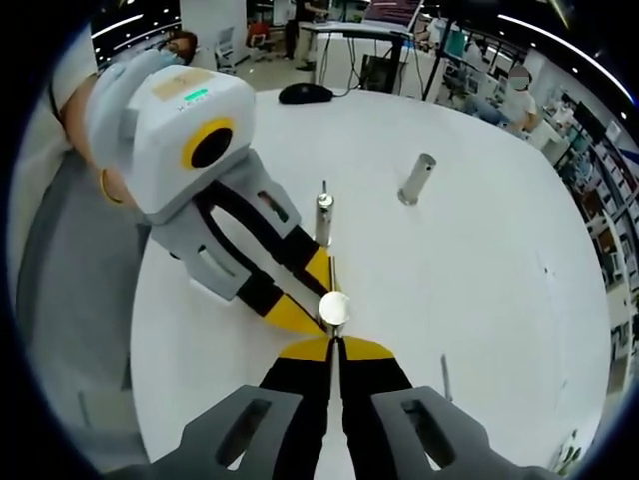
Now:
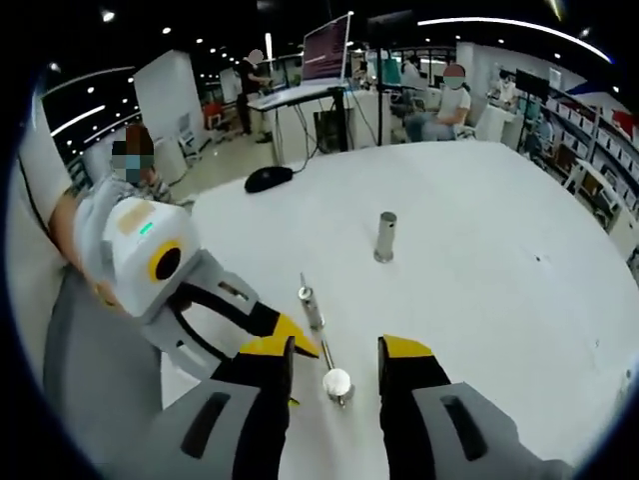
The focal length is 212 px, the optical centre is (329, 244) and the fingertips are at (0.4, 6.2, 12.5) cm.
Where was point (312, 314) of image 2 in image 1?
[324, 226]
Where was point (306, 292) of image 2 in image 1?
[326, 199]
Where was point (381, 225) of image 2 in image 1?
[417, 165]
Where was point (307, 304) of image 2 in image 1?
[323, 213]
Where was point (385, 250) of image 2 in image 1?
[411, 194]
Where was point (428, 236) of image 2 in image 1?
[454, 199]
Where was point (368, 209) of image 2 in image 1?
[403, 152]
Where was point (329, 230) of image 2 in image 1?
[359, 157]
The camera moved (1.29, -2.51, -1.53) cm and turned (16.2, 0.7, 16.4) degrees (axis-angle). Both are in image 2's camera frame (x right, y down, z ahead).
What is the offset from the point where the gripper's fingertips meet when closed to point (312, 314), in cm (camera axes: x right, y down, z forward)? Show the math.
Same point in image 1: (324, 226)
Lens distortion: too large to triangulate
Depth ~ 18.6 cm
Right of the camera ~ -1.6 cm
Down from the camera ~ 6.4 cm
From the fingertips = (right, down, depth) - fingertips = (-1.6, 6.4, 18.6) - (0.4, 6.2, 12.5) = (-2.0, 0.2, 6.1) cm
Between the fingers? no
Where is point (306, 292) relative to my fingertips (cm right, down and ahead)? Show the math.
Same point in image 1: (326, 199)
Lens distortion: small
Corrected for the turn = (326, 199) rotated by (-16.2, -0.7, -16.4) degrees = (320, 262)
Parallax in y = 262 - 292 = -30 px
Pixels from centre = 262 - 244 = 18 px
Depth = (focal length * move down - pixels from centre * move ahead) / parallax = (212 * (-2.51) - 18 * (-1.53)) / (-30) = (-532.12 - (-27.54)) / (-30) = -504.58 / (-30) = 16.8 cm
Right of the camera = (x - centre x) * depth / focal length = (306 - 329) * 16.8 / 212 = -1.8 cm
Down from the camera = (y - centre y) * depth / focal length = (292 - 244) * 16.8 / 212 = 3.8 cm
From the fingertips = (right, down, depth) - fingertips = (-1.8, 3.8, 16.8) - (0.4, 6.2, 12.5) = (-2.2, -2.4, 4.3) cm
Between the fingers? no
